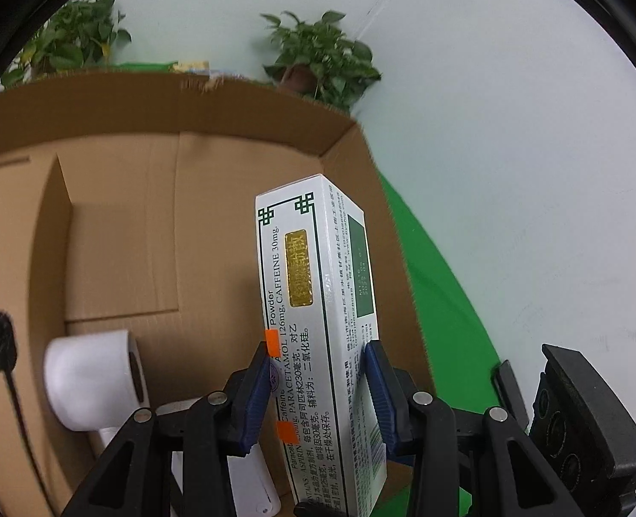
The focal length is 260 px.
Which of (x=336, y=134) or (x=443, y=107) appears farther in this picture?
(x=443, y=107)

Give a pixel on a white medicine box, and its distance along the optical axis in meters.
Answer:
[321, 325], 0.100 meters

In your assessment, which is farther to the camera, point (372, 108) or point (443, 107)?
point (372, 108)

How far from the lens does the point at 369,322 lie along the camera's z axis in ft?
0.420

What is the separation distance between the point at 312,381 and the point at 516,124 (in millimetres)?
683

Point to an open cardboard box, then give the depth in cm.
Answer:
(120,223), 17.7 cm

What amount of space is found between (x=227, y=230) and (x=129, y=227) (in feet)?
0.305

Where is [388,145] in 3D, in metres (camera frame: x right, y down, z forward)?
(0.222, -0.365, 0.769)

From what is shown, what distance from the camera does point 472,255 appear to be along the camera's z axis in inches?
22.31

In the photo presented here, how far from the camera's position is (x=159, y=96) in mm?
173

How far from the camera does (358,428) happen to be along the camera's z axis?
0.095m

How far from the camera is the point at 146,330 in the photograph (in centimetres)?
16.6

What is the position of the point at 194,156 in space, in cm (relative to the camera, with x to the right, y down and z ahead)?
(-12.6, -10.6, 23.4)

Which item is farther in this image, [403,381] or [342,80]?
[342,80]

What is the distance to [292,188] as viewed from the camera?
0.113m

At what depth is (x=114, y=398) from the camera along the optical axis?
98mm

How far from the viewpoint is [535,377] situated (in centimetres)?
40.4

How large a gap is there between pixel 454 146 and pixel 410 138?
15.3cm

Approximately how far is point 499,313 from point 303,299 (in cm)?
60.0
